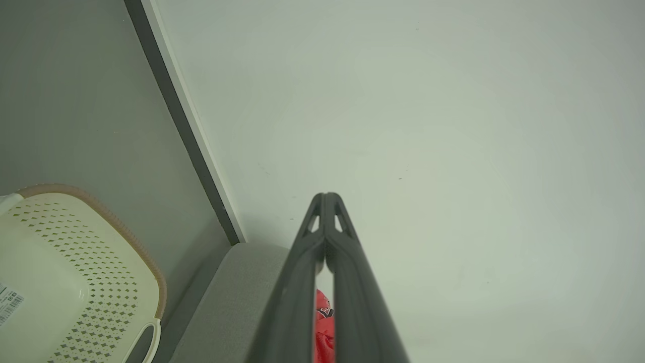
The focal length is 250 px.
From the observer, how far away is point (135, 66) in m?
0.532

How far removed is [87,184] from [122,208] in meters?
0.089

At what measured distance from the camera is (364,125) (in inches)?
23.60

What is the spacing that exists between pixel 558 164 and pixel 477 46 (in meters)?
0.323

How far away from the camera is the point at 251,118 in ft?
1.966

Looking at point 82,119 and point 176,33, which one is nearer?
point 82,119

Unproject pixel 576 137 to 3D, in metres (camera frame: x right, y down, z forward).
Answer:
(0.526, -0.112, 0.484)

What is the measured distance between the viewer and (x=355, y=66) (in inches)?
20.85

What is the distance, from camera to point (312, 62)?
0.529 m

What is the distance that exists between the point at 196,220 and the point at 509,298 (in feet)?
3.427

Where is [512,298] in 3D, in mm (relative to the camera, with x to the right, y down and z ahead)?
(627, 359, 788)

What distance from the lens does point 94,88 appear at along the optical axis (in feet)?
1.473

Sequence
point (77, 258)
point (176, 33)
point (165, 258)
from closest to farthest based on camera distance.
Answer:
1. point (77, 258)
2. point (176, 33)
3. point (165, 258)

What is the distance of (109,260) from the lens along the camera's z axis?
36.5cm

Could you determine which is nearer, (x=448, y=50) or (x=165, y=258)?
(x=448, y=50)

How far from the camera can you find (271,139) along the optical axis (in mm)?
628

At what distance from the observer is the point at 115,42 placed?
1.590 feet

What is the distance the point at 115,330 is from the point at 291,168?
1.614 ft

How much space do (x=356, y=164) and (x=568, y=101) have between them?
0.454m

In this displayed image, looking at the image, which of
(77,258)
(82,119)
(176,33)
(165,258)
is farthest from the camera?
(165,258)

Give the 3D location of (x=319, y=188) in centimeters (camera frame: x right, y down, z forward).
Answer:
(-1.6, -0.9, 70.3)

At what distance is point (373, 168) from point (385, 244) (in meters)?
0.244

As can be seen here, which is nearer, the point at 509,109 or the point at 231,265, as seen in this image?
the point at 509,109
